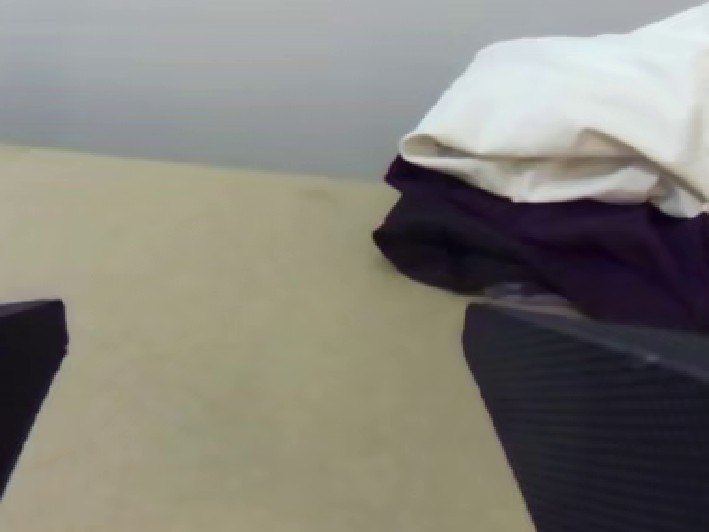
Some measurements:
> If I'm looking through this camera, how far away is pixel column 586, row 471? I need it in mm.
77
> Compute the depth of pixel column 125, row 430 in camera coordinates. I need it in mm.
266
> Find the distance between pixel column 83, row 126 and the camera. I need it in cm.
68.2
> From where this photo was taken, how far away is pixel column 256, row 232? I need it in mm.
455
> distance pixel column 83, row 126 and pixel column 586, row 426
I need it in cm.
71.8
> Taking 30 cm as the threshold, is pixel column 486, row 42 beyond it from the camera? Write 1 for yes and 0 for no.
1
